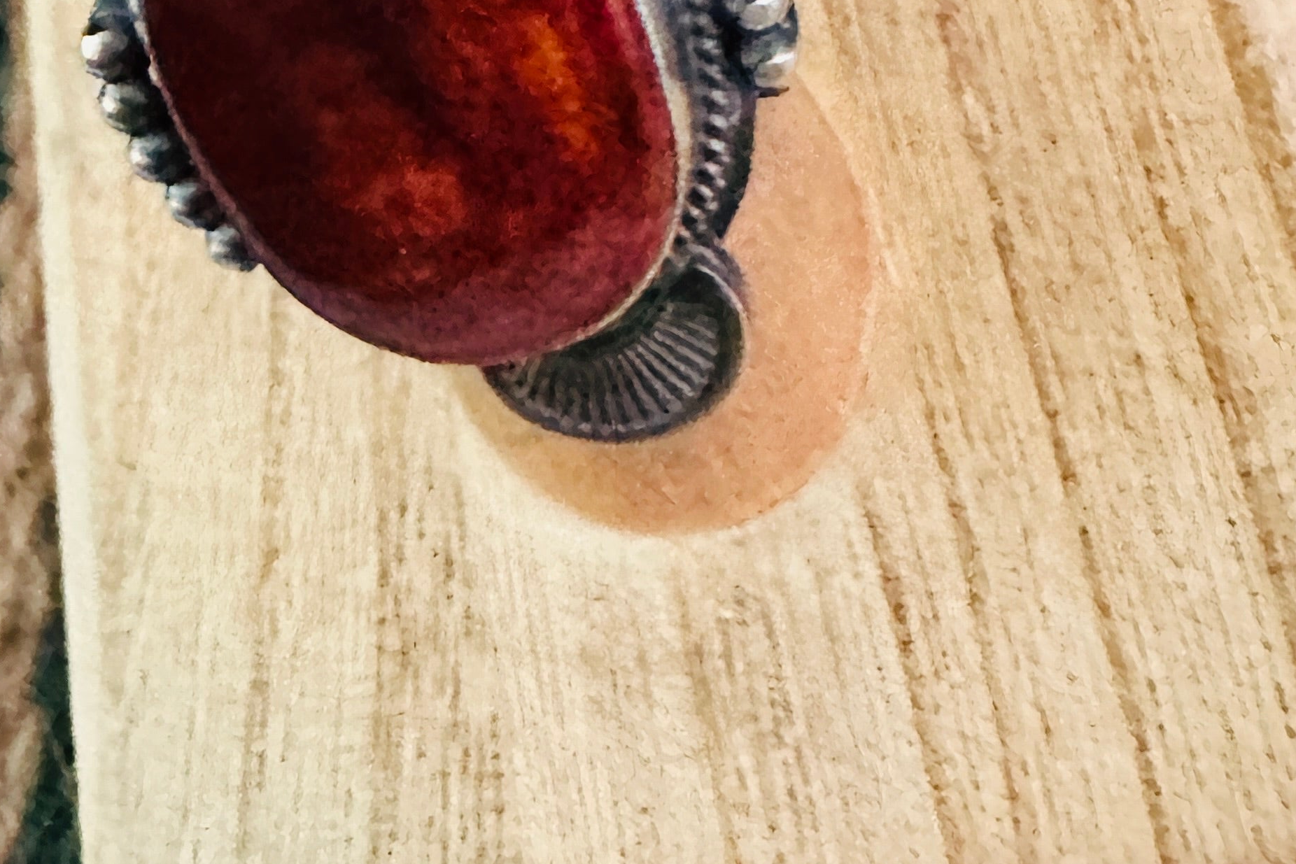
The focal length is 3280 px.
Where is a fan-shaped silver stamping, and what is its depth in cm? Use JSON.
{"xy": [639, 362], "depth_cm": 14.7}
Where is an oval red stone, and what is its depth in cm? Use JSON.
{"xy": [408, 68], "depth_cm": 12.1}
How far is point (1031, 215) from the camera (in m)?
0.158
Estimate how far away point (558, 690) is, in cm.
15.9
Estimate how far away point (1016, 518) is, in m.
0.154
